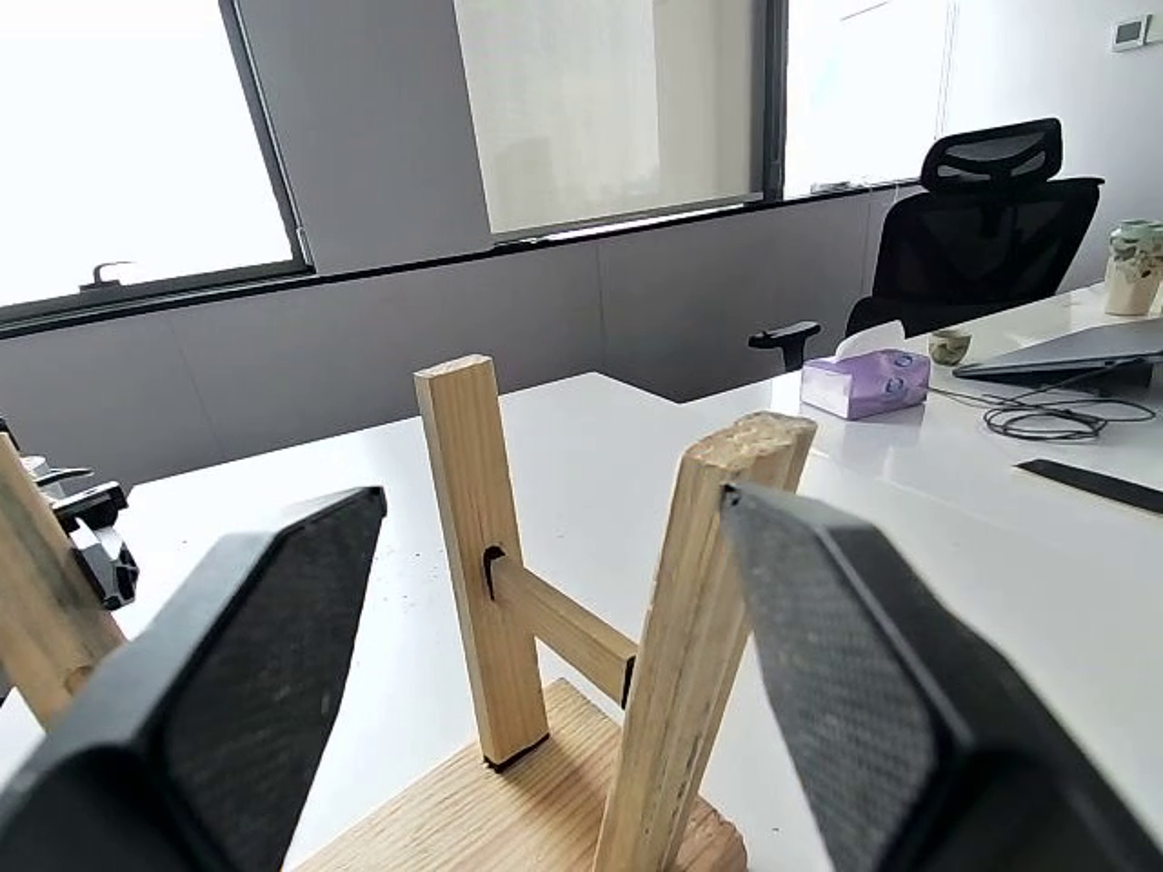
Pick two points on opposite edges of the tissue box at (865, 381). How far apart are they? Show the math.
True size ≈ 7.7 cm
Edges: (862, 354), (870, 414)
Apparent size = sqrt((870 - 862)^2 + (414 - 354)^2) = 61 px
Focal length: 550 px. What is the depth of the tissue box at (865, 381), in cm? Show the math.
Distance = focal length * true size / apparent size = 550 * 7.7 / 61 = 69.4 cm
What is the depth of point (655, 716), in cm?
14.8
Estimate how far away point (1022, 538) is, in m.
0.44
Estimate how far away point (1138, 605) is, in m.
0.36
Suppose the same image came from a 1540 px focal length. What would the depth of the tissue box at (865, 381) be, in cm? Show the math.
Distance = focal length * true size / apparent size = 1540 * 7.7 / 61 = 194.4 cm
